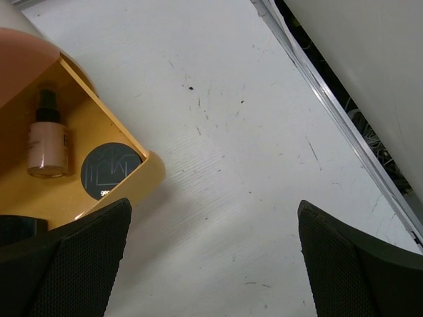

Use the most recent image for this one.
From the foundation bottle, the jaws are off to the right as seen in the photo.
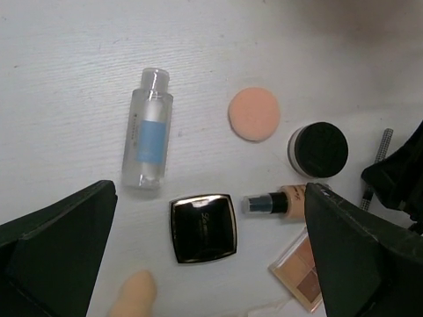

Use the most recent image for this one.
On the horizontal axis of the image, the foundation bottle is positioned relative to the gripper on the right.
